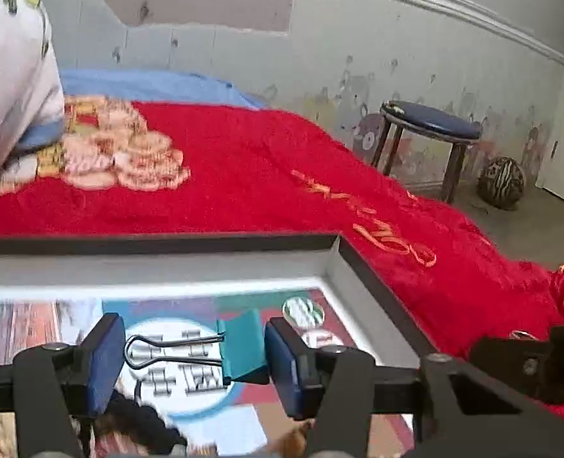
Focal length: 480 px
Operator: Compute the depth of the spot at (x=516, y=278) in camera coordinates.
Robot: Approx. 45.0 centimeters.
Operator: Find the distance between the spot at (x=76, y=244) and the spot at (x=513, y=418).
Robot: Approx. 28.0 centimeters.
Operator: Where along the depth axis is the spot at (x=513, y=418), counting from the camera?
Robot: Approx. 7.1 centimeters.
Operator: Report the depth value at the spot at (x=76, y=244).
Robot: Approx. 29.0 centimeters.
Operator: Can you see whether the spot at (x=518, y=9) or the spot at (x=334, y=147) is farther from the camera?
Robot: The spot at (x=518, y=9).
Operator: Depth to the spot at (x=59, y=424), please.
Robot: Approx. 6.6 centimeters.
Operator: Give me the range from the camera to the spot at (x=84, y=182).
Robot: Approx. 42.8 centimeters.
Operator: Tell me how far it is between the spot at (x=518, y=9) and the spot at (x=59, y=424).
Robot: Approx. 236.6 centimeters.
